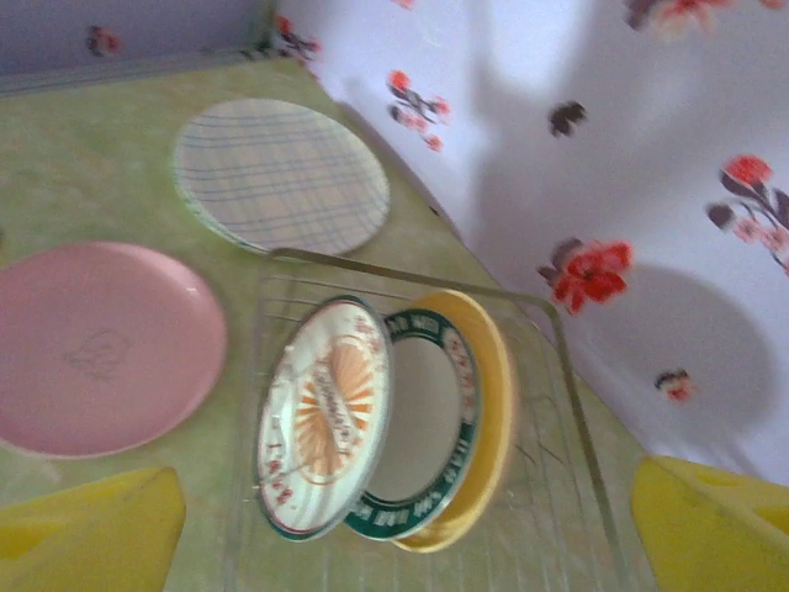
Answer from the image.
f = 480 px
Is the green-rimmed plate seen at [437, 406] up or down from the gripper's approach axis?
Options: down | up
down
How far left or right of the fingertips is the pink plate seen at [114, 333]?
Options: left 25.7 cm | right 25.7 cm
left 25.7 cm
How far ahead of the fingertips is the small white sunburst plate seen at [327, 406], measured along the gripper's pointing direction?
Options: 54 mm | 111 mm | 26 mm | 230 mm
230 mm
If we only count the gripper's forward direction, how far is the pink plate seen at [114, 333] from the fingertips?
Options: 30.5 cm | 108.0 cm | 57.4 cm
30.5 cm
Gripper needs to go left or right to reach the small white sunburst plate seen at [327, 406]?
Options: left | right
left
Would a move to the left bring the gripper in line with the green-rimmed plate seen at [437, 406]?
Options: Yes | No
No
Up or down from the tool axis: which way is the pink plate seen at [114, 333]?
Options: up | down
down
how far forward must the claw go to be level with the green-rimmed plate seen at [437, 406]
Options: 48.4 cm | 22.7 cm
22.7 cm
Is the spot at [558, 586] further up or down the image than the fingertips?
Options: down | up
down
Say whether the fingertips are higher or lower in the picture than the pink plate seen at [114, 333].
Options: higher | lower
lower
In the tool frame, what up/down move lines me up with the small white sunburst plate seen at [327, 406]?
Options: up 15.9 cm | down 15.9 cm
down 15.9 cm
